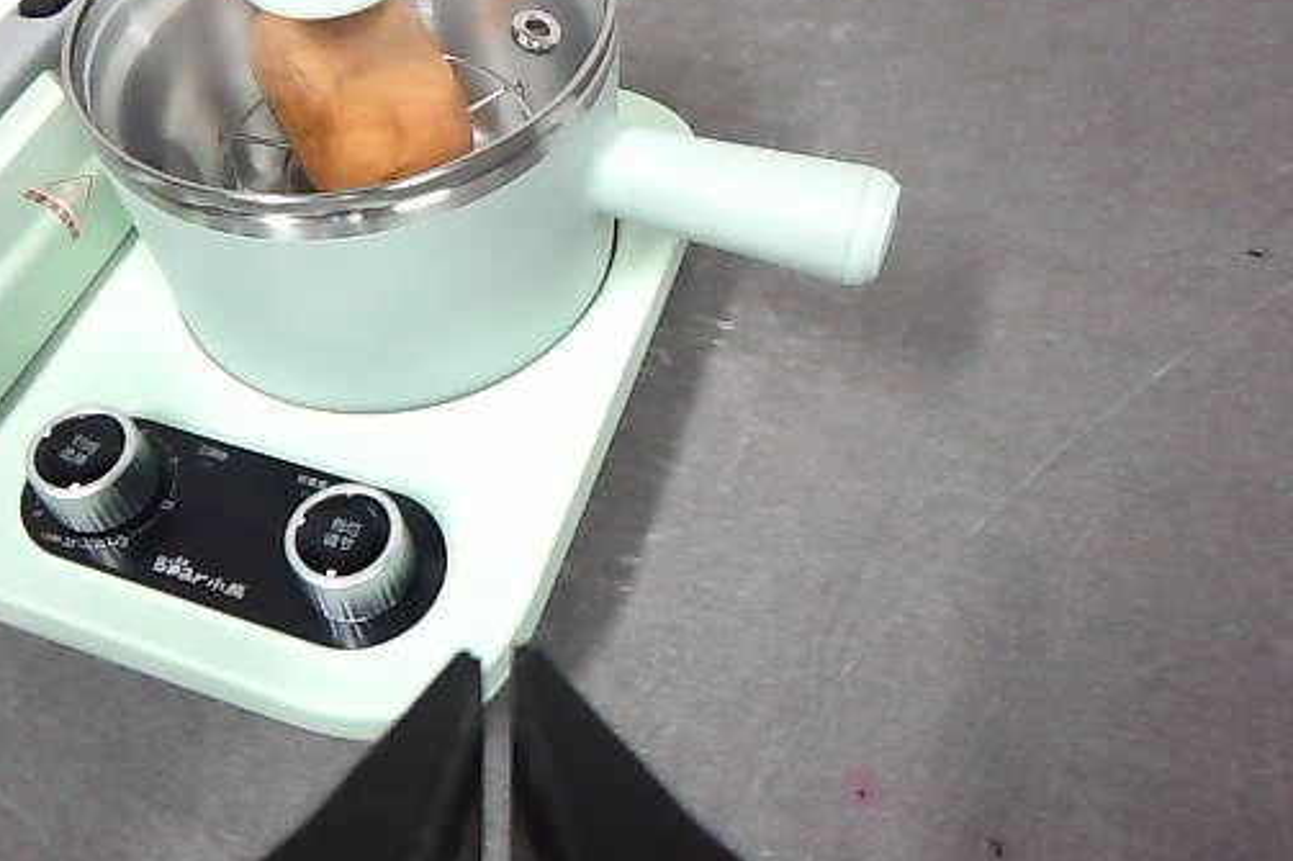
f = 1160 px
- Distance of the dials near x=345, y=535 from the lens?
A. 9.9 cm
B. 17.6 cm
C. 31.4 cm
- C.
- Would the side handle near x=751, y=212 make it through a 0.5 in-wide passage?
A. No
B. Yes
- A.
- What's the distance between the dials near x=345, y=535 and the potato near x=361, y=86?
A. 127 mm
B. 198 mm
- A.
